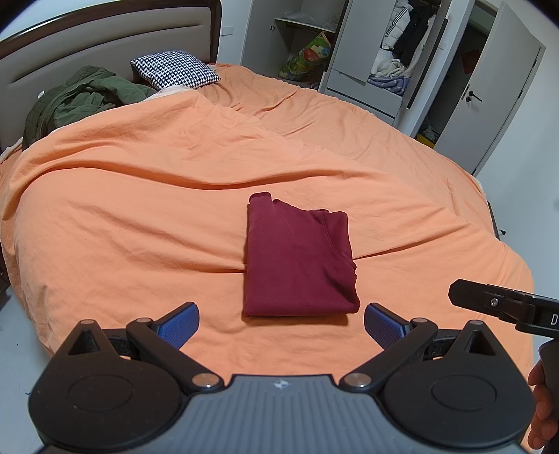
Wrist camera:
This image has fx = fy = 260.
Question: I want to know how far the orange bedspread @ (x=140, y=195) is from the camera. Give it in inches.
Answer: It's 17.5 inches away.

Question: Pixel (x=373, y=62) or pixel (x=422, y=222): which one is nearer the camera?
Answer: Pixel (x=422, y=222), by the look of it.

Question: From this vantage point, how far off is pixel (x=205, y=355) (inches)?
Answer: Estimated at 12.7 inches.

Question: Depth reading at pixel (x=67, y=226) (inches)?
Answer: Around 11.9 inches.

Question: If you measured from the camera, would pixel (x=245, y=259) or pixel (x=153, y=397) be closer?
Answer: It looks like pixel (x=153, y=397) is nearer.

